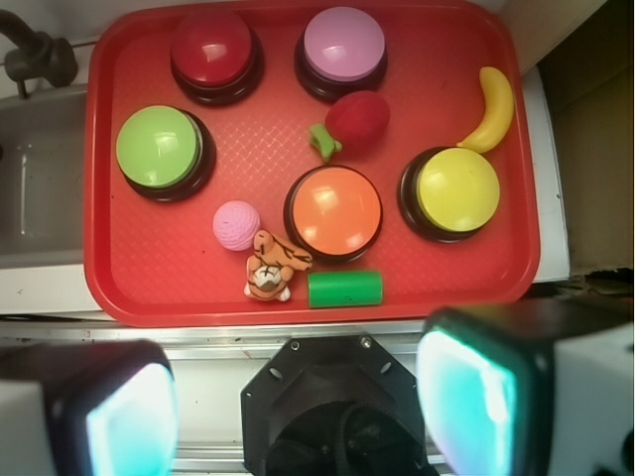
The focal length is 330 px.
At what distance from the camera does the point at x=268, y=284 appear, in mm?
266
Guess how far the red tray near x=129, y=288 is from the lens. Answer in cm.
29
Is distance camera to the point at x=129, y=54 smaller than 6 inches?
no
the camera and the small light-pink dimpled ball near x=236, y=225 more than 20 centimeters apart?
yes
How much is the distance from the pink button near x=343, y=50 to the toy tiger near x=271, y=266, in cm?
20
